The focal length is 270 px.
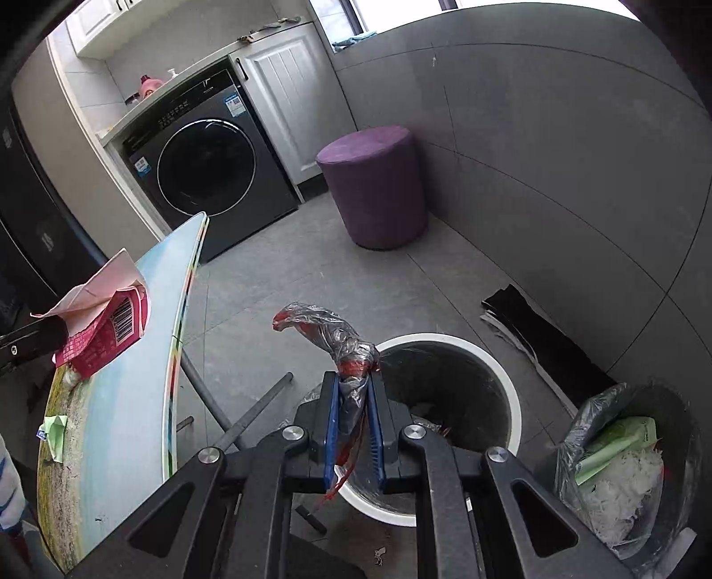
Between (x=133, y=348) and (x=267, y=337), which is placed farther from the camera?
(x=267, y=337)

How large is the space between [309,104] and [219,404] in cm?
129.2

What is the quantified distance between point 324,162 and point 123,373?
2.409 ft

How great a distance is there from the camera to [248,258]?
1.200 metres

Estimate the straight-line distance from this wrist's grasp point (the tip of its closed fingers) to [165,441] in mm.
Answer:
152

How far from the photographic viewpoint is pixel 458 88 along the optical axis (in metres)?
0.429

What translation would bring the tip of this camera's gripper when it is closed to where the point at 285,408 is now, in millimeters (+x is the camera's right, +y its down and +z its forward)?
(-175, 219, 540)

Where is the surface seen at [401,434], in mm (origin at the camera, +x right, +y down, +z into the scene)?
(16, 40, 80)

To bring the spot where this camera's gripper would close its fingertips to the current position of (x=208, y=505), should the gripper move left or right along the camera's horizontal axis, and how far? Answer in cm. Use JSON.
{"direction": "left", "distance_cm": 3.6}

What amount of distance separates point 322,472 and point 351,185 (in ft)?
2.581

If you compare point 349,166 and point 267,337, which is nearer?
point 349,166

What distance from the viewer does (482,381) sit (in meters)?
0.327

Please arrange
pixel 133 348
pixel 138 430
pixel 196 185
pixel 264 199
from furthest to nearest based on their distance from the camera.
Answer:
1. pixel 264 199
2. pixel 196 185
3. pixel 133 348
4. pixel 138 430

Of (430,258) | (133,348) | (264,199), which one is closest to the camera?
(133,348)

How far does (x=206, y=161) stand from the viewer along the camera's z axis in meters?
0.975

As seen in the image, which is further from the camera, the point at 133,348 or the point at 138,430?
the point at 133,348

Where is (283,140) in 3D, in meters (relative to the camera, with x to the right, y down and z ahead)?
(-0.323, -0.802, 1.088)

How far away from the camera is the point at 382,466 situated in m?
0.071

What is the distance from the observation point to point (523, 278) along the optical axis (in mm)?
625

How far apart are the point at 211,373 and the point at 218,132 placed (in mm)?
1003

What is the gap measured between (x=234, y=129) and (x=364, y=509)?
1.340 meters

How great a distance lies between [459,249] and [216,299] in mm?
975

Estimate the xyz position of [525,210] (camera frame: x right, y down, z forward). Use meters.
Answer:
(0.386, -0.221, 0.490)

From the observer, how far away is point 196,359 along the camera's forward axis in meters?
0.893

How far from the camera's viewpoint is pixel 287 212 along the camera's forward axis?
1317mm

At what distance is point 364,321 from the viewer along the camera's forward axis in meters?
0.765

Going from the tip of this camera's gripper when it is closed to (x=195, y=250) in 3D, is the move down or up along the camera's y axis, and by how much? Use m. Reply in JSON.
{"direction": "up", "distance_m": 0.119}
